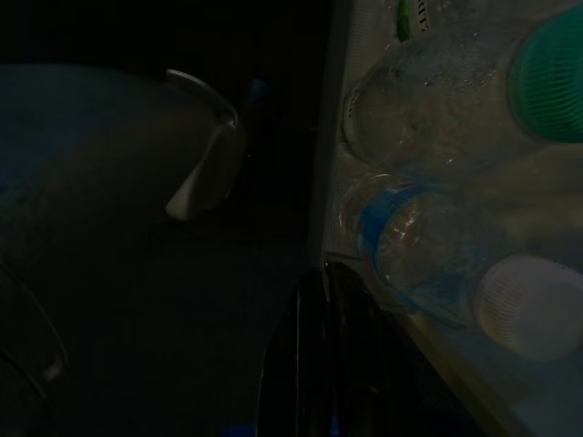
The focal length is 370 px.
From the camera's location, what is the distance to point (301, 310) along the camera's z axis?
0.084 metres

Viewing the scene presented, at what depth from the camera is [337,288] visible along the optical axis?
91 millimetres

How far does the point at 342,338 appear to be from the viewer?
75 mm

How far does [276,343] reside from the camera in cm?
7.7

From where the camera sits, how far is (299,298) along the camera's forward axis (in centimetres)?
8.8

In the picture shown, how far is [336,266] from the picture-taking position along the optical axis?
0.333 ft

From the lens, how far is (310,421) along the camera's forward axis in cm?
6.2
